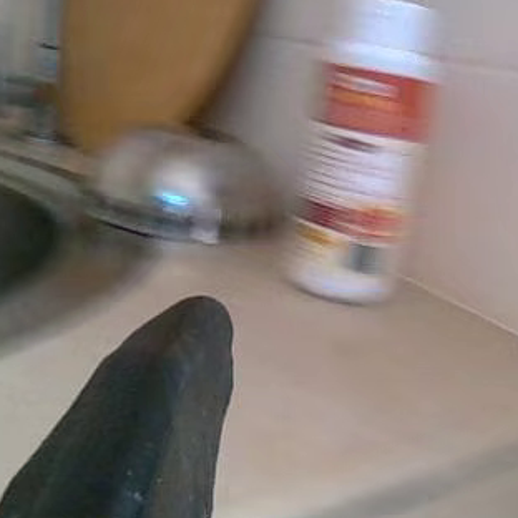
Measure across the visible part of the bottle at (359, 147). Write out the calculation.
Real size ≈ 5.2 cm
Edge pixels: (311, 138), (421, 160)
Size in the image = √((421 - 311)² + (160 - 138)²) = 112 px
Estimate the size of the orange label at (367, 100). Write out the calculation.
Real size ≈ 4.8 cm
Edge pixels: (326, 94), (429, 111)
Size in the image = √((429 - 326)² + (111 - 94)²) = 104 px
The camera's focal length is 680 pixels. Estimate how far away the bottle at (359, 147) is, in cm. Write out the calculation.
Distance = focal length × real size / size in the image = 680 × 5.2 / 112 = 31.6 cm
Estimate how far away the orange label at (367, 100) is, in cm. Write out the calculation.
Distance = focal length × real size / size in the image = 680 × 4.8 / 104 = 31.4 cm
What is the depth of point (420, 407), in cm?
22.8
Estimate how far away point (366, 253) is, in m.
0.316
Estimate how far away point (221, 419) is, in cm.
9.7
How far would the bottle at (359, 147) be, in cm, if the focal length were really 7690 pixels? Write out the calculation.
Distance = focal length × real size / size in the image = 7690 × 5.2 / 112 = 357.0 cm
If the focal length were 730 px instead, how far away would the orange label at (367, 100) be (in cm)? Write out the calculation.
Distance = focal length × real size / size in the image = 730 × 4.8 / 104 = 33.7 cm
